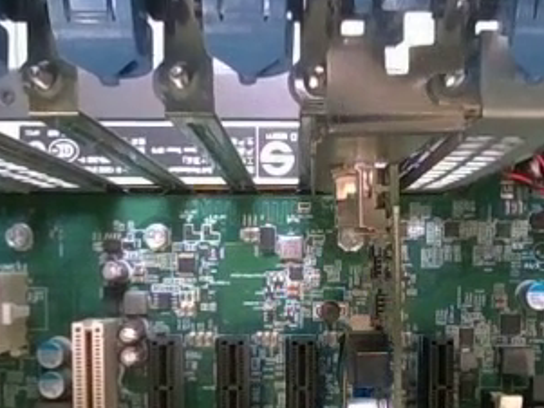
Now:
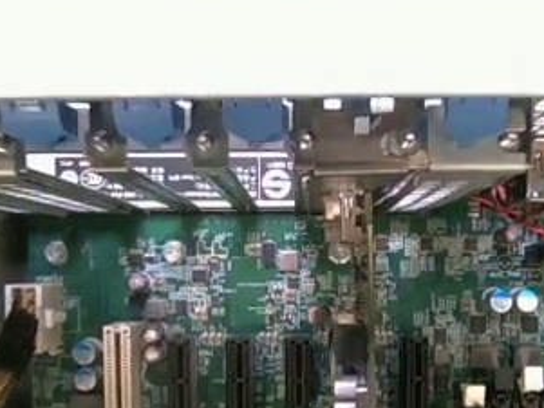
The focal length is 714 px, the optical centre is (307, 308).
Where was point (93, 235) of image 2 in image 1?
[62, 217]
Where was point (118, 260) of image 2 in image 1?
[92, 246]
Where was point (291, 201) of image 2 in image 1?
[295, 178]
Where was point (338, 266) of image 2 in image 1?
[348, 254]
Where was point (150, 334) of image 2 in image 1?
[128, 333]
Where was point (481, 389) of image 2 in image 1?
[517, 399]
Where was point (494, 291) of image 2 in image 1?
[530, 285]
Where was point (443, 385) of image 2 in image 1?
[469, 393]
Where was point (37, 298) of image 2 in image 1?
out of view
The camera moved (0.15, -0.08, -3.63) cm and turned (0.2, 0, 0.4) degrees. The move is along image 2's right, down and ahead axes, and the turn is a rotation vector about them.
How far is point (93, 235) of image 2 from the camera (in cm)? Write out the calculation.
Match in image 1: (62, 217)
Lens distortion: small
Corrected for the turn = (62, 217) rotated by (-0.2, 0, -0.4) degrees = (61, 221)
Shift in x = 61 - 93 = -32 px
Pixels from centre = 61 - 307 = -246 px
Depth = (focal length * move right - pixels from centre * move ahead) / shift = (714 * 0.15 - (-246) * (-3.63)) / (-32) = (107.1 - 892.98) / (-32) = -785.88 / (-32) = 24.6 cm
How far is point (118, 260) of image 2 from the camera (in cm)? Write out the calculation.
Match in image 1: (92, 246)
Lens distortion: small
Corrected for the turn = (92, 246) rotated by (-0.2, 0, -0.4) degrees = (92, 250)
Shift in x = 92 - 118 = -26 px
Pixels from centre = 92 - 307 = -215 px
Depth = (focal length * move right - pixels from centre * move ahead) / shift = (714 * 0.15 - (-215) * (-3.63)) / (-26) = (107.1 - 780.45) / (-26) = -673.35 / (-26) = 25.9 cm
